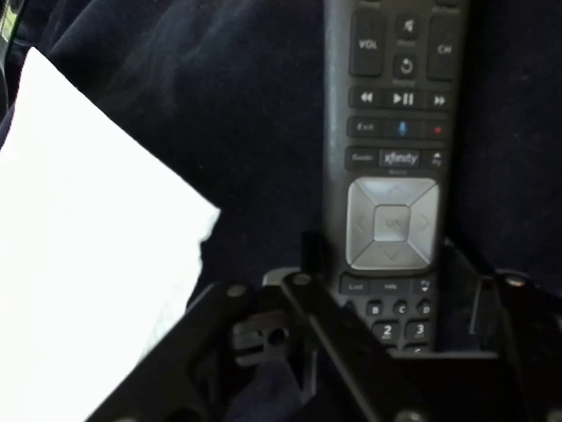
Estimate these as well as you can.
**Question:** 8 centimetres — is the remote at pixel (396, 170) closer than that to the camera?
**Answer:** no

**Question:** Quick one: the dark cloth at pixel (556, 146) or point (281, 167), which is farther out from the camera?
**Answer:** point (281, 167)

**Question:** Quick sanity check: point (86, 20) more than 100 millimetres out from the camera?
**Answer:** yes

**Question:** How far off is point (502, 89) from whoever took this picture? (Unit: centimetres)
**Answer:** 14.6 centimetres

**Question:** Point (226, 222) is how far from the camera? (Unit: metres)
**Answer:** 0.180 metres

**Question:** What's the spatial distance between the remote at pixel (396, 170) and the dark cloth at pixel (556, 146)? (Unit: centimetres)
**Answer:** 5.5 centimetres

